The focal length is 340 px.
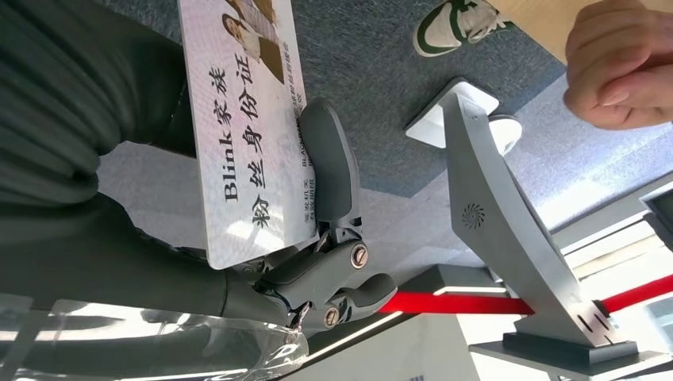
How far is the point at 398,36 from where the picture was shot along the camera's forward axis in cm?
114.1

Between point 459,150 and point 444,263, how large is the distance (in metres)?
2.183

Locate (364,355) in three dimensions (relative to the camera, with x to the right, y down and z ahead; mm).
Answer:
(284, 1590, 3364)

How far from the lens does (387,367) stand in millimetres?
3195

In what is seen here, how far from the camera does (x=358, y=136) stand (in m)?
1.513

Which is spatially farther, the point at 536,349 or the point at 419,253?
the point at 419,253

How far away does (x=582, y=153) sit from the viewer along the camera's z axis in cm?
202.0

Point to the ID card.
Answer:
(250, 132)

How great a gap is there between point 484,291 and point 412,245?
43.75 inches

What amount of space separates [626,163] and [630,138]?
1.149ft

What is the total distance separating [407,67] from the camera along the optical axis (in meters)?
1.254

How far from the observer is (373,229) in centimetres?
233.0

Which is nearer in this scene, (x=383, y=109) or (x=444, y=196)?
(x=383, y=109)

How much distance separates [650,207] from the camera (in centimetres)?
269.6

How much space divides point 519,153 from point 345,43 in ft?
4.172

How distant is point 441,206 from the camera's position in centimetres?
222.5

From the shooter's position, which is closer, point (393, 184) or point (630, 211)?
point (393, 184)

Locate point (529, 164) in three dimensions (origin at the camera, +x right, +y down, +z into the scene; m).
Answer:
(1.144, -0.180, 2.006)
